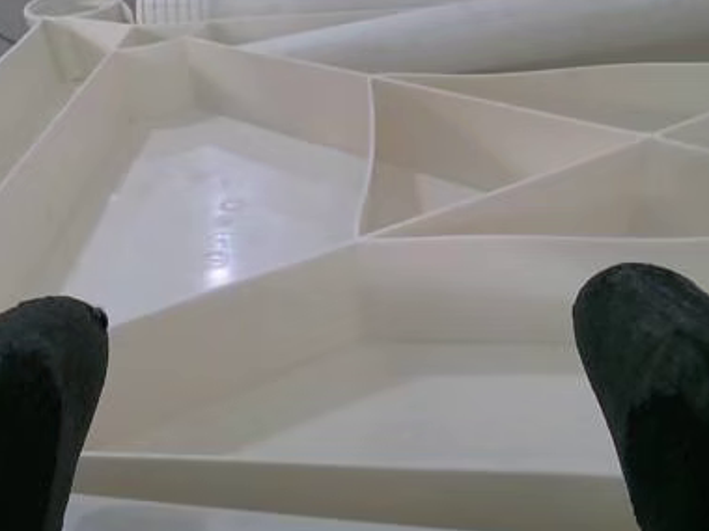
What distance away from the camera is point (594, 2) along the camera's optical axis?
269mm

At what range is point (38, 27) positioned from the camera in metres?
0.32

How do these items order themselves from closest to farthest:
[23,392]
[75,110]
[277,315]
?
[23,392] < [277,315] < [75,110]

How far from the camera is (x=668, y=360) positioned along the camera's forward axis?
0.08m

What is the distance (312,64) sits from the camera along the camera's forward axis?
10.23 inches

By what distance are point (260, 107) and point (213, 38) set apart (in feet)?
0.14

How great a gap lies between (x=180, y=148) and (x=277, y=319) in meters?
0.13

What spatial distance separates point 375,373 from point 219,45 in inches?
6.38

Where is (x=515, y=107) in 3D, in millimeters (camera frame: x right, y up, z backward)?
(48, 48, -237)

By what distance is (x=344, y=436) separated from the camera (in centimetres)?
15.5

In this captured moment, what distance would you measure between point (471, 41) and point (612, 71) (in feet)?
0.15

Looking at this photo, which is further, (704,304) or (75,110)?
(75,110)

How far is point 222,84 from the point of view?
287 millimetres

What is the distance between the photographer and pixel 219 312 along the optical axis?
16.2 centimetres

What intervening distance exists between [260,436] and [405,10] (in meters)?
0.21

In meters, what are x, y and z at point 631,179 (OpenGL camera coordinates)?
(0.071, 0.023, -0.207)

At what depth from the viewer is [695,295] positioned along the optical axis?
0.293 feet

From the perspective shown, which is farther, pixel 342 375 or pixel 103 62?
pixel 103 62

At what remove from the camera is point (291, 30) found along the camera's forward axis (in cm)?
30.0

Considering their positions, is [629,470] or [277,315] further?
[277,315]

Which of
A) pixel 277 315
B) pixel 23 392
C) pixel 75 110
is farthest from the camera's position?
pixel 75 110

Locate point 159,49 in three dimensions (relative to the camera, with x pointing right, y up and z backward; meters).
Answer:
(-0.076, 0.085, -0.291)

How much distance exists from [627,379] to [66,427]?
0.06 metres
